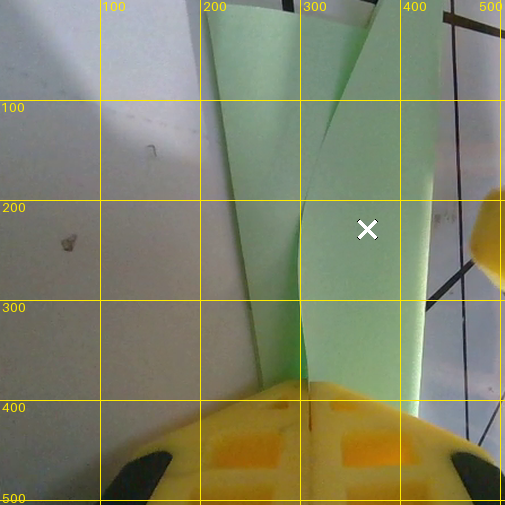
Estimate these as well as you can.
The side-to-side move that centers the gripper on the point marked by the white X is 0.6 inches to the right.
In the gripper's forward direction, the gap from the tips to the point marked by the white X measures 1.0 inches.
